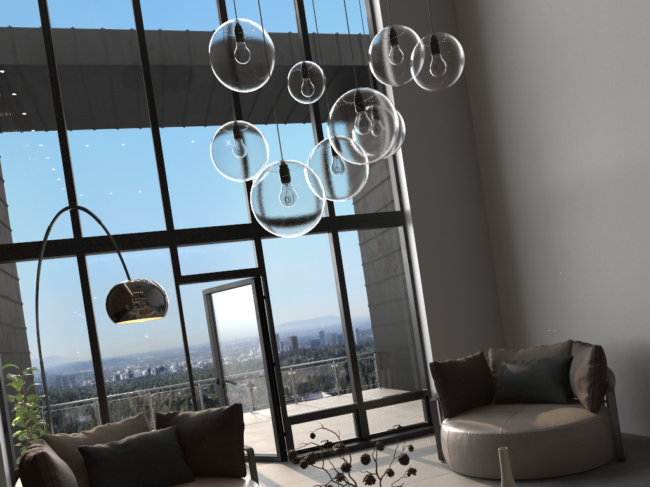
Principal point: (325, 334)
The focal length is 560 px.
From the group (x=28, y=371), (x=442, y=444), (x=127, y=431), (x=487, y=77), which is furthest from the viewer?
(x=487, y=77)

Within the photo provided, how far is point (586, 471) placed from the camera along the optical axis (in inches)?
159

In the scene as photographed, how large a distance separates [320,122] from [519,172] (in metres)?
2.18

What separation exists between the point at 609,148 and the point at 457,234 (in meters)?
1.90

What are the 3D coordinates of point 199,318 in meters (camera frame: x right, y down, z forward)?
(-5.07, -0.64, 22.47)

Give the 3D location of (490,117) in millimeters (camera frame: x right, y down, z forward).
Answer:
(1816, -2378, 6103)

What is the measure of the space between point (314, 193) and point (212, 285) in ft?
70.3

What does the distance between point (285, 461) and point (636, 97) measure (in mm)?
4541

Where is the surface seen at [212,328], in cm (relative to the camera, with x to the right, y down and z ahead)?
(-127, -6, 632)

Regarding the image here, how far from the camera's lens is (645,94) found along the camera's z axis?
169 inches

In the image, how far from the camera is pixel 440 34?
1865 millimetres

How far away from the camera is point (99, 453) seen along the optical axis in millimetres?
3591

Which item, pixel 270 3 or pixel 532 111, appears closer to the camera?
pixel 532 111

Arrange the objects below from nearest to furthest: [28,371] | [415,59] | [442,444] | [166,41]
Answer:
1. [415,59]
2. [442,444]
3. [28,371]
4. [166,41]

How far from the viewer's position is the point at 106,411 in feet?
17.3

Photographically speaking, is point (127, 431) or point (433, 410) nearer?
point (127, 431)

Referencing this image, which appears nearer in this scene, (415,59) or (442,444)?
(415,59)

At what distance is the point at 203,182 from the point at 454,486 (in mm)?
3840

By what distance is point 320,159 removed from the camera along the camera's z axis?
2.03 meters

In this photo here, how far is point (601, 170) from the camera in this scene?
4.78 meters

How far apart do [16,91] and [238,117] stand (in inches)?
81.9

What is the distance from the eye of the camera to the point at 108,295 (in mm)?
2839

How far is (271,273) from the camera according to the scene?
591 cm
